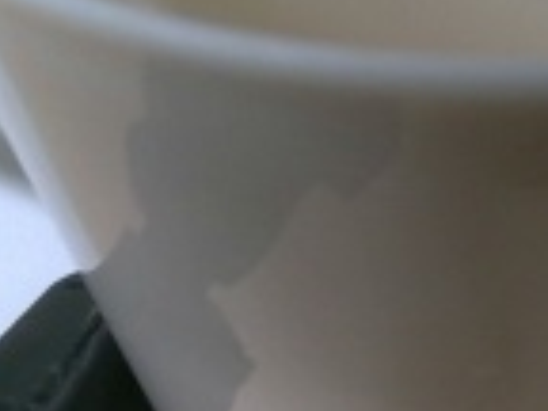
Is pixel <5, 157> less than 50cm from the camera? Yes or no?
yes
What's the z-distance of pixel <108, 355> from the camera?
8cm
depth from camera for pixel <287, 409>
6cm
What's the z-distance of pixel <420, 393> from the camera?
5cm
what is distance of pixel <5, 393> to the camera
7cm
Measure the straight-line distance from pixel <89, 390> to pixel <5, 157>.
16cm
